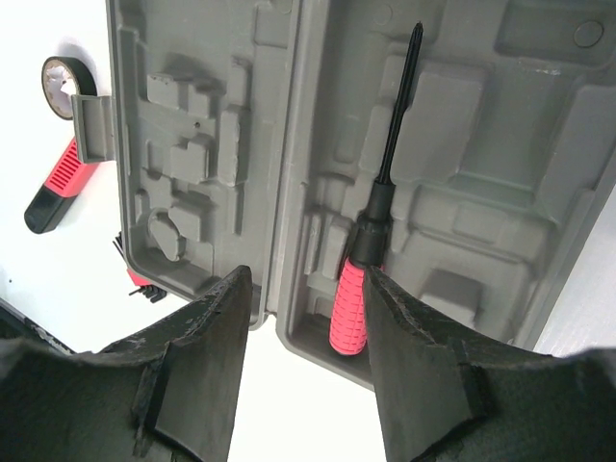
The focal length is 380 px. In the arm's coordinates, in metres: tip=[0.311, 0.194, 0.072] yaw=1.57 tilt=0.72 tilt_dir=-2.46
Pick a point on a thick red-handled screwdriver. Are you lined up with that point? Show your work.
Thick red-handled screwdriver: pixel (372, 225)
Spot straight below the gripper: (349, 237)
Offset right in the picture ≈ 0.012 m
Offset up in the picture ≈ 0.009 m
Picture right, in the arm's axes = (cos(yaw), sin(yaw)) = (cos(1.57), sin(1.57)) = (0.001, 1.000)
Picture up, in the arm's axes = (-sin(yaw), cos(yaw)) = (-1.000, 0.001)
Move = offset right × picture right + offset up × picture up = 0.012 × (0.001, 1.000) + 0.009 × (-1.000, 0.001) = (-0.009, 0.012) m
Target = tip + move = (0.311, 0.194) + (-0.009, 0.012) = (0.302, 0.206) m
Length of the move = √((-0.009)² + 0.012²) = 0.015 m
Lined up (within 0.02 m)? 0.015 < 0.02, so yes
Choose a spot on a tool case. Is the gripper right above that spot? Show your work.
Tool case: pixel (243, 124)
Spot straight below the gripper: (349, 237)
Offset right in the picture ≈ -0.066 m
Offset up in the picture ≈ 0.051 m
Picture right, in the arm's axes = (cos(yaw), sin(yaw)) = (cos(1.57), sin(1.57)) = (0.001, 1.000)
Picture up, in the arm's axes = (-sin(yaw), cos(yaw)) = (-1.000, 0.001)
Move = offset right × picture right + offset up × picture up = -0.066 × (0.001, 1.000) + 0.051 × (-1.000, 0.001) = (-0.051, -0.066) m
Target = tip + move = (0.311, 0.194) + (-0.051, -0.066) = (0.260, 0.128) m
Length of the move = √((-0.051)² + (-0.066)²) = 0.083 m
Lined up (within 0.02 m)? 0.083 ≥ 0.02, so no
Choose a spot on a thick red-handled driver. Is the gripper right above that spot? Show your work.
Thick red-handled driver: pixel (347, 327)
Spot straight below the gripper: (349, 237)
Offset right in the picture ≈ 0.004 m
Offset up in the picture ≈ -0.048 m
Picture right, in the arm's axes = (cos(yaw), sin(yaw)) = (cos(1.57), sin(1.57)) = (0.001, 1.000)
Picture up, in the arm's axes = (-sin(yaw), cos(yaw)) = (-1.000, 0.001)
Move = offset right × picture right + offset up × picture up = 0.004 × (0.001, 1.000) + (-0.048) × (-1.000, 0.001) = (0.048, 0.004) m
Target = tip + move = (0.311, 0.194) + (0.048, 0.004) = (0.359, 0.198) m
Length of the move = √(0.048² + 0.004²) = 0.048 m
Lined up (within 0.02 m)? 0.048 ≥ 0.02, so no
